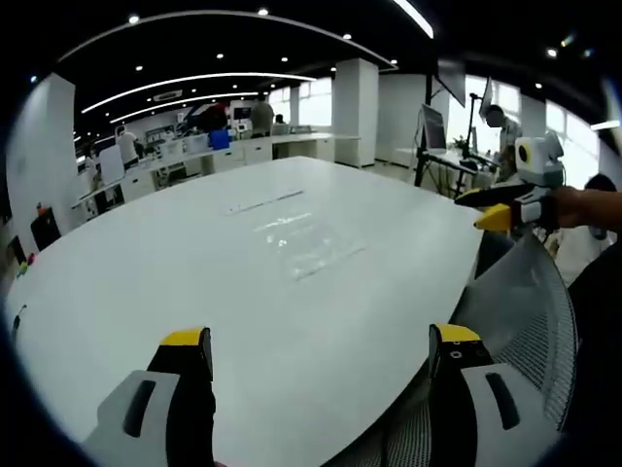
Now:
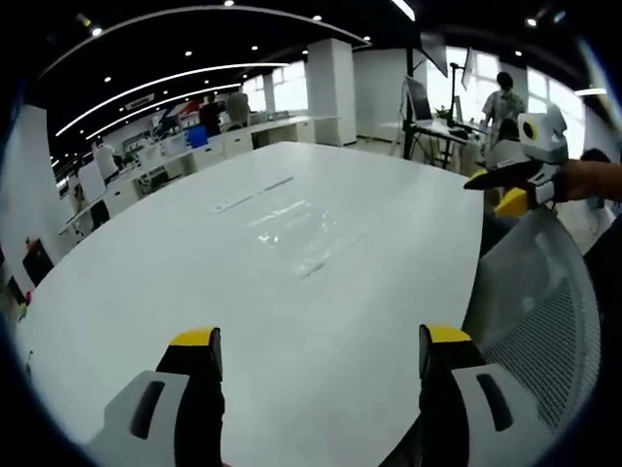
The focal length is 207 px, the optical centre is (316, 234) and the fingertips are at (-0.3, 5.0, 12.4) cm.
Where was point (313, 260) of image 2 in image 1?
[312, 268]
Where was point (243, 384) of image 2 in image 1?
[236, 379]
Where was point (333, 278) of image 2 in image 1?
[330, 286]
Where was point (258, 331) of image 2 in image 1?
[251, 324]
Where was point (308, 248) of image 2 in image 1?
[309, 256]
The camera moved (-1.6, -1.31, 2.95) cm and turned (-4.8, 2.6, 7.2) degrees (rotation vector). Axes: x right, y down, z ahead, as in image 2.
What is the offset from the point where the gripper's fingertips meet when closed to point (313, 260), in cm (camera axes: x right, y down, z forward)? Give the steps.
In image 1: (312, 268)
Lens distortion: small
Without the rotation = (312, 268) rotated by (4.8, -2.6, -7.2) degrees = (306, 251)
Shift in y = 251 - 260 = -9 px, too small to triangulate
Estimated depth ≈ 34.3 cm
Right of the camera = (x - centre x) · depth / focal length = (313 - 316) · 34.3 / 207 = -0.5 cm
Down from the camera = (y - centre y) · depth / focal length = (260 - 234) · 34.3 / 207 = 4.3 cm
From the fingertips = (right, down, depth) - fingertips = (-0.5, 4.3, 34.3) - (-0.3, 5.0, 12.4) = (-0.2, -0.7, 21.9) cm
Between the fingers? no
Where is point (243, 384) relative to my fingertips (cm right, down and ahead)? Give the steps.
In image 1: (236, 379)
Lens distortion: too large to triangulate
Estimated depth ≈ 17.8 cm
Right of the camera ≈ -8.3 cm
Down from the camera ≈ 17.1 cm
From the fingertips = (right, down, depth) - fingertips = (-8.3, 17.1, 17.8) - (-0.3, 5.0, 12.4) = (-8.0, 12.1, 5.4) cm
Between the fingers? no
